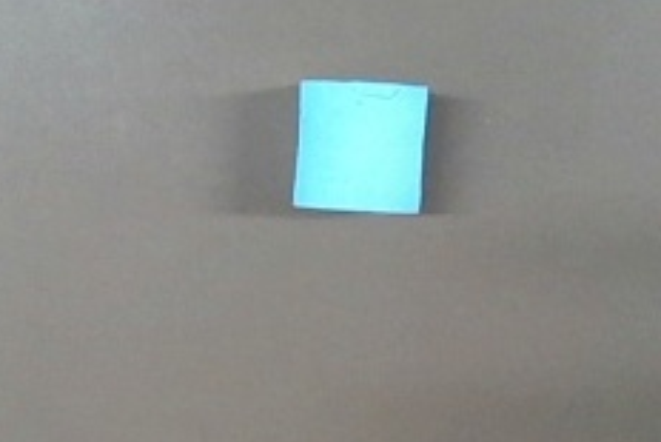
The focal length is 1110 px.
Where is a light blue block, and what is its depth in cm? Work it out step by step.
Position in the image: (357, 129)
Endpoints: (357, 209), (365, 84)
Size in the image = √((365 - 357)² + (209 - 84)²) = 125 px
True size ≈ 5.8 cm
Distance = focal length · true size / size in the image = 1110 · 5.8 / 125 = 51.5 cm
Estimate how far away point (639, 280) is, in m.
0.588
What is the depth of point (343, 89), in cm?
51.1
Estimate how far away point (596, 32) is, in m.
0.567
